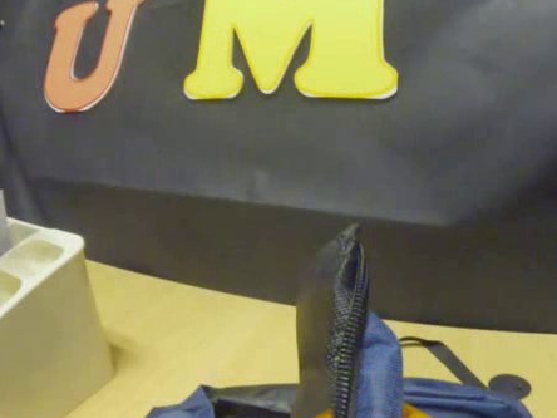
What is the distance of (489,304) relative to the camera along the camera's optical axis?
493mm

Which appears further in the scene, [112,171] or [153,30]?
[112,171]

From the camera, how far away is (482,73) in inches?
16.49

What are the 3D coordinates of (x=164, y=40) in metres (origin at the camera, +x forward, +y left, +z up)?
(0.647, 0.221, 0.337)

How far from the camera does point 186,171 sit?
0.66m

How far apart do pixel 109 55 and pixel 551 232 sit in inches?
33.10

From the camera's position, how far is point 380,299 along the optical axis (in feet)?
1.84

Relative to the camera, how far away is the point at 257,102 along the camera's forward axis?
0.58 m

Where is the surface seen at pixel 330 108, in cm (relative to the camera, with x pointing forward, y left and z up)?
(53.1, -6.6, 15.6)

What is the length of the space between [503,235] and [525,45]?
279 mm

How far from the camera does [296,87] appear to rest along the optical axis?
1.809 feet

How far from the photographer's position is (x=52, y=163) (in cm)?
82.3

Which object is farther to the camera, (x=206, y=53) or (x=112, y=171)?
(x=112, y=171)

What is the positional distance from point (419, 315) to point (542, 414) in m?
0.26

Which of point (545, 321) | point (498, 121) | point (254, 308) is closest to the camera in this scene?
point (498, 121)

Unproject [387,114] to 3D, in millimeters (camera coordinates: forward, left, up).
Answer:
(492, -136, 140)

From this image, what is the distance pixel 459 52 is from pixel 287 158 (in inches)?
11.30

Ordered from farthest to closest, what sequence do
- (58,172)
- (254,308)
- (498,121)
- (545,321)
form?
(58,172)
(254,308)
(545,321)
(498,121)

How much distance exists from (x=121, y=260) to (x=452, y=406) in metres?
0.68

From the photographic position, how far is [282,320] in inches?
22.54

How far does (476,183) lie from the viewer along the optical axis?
1.463 ft

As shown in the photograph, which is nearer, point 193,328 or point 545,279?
point 545,279

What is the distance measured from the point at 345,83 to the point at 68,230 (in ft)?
2.29
